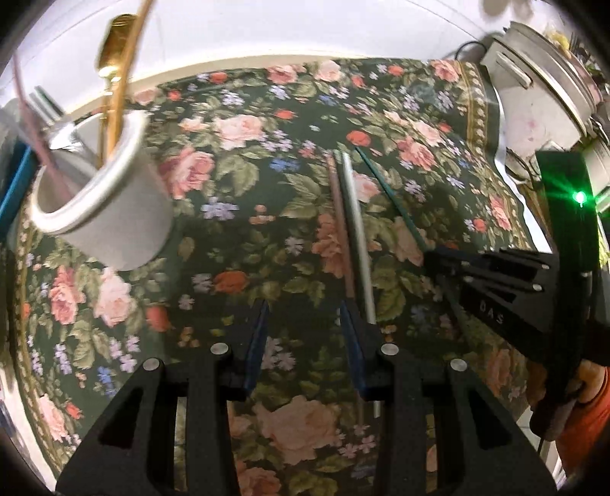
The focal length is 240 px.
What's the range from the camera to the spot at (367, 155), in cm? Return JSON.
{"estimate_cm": 23.3}
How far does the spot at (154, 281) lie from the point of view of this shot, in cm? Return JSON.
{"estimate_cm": 15.0}
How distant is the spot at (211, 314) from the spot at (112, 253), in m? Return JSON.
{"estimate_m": 0.083}
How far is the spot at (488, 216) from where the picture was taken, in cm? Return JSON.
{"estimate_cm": 23.3}
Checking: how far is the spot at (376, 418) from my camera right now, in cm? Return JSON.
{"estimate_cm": 13.7}
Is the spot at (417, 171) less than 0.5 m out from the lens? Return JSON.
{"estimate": true}
